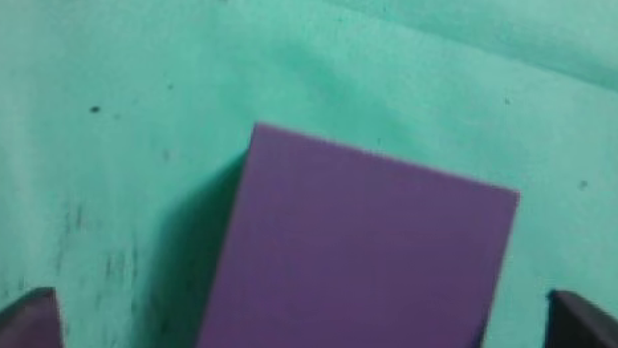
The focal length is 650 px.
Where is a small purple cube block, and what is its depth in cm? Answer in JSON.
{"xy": [353, 304], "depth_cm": 13.5}
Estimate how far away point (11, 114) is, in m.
0.20
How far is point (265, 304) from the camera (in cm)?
13.6
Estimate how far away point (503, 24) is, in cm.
19.5
